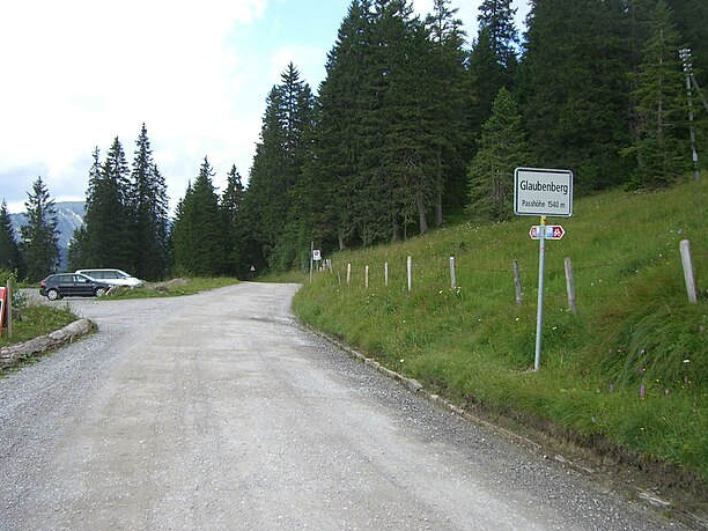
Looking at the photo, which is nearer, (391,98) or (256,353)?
(256,353)

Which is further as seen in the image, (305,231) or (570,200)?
(305,231)

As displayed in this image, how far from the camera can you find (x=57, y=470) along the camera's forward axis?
498cm

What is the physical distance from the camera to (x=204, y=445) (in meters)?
5.64

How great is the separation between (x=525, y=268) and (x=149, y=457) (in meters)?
11.1

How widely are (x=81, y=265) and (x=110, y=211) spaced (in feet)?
28.3

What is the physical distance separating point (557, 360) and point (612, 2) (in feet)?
154

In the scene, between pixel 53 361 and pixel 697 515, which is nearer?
pixel 697 515

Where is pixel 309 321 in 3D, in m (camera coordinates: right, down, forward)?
(-1.52, 1.89, 19.00)

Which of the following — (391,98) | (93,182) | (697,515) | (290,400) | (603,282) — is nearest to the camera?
(697,515)

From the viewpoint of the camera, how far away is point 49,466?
5.07 metres

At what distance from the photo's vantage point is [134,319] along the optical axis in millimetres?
18824

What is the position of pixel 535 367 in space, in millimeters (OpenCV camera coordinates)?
(2503, 1408, 7781)

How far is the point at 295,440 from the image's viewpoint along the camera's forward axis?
234 inches

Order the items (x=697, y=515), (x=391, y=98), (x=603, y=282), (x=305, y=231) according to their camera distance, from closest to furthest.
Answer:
(x=697, y=515) < (x=603, y=282) < (x=391, y=98) < (x=305, y=231)

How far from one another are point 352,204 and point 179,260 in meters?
36.8

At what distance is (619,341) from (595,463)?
1.85m

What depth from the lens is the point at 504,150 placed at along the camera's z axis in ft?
121

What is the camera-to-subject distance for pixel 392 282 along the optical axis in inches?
662

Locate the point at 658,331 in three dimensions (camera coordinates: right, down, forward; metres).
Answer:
(3.37, 0.73, 6.26)

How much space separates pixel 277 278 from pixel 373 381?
53.1m

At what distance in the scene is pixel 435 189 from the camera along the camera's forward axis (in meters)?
42.4

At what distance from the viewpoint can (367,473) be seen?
505cm
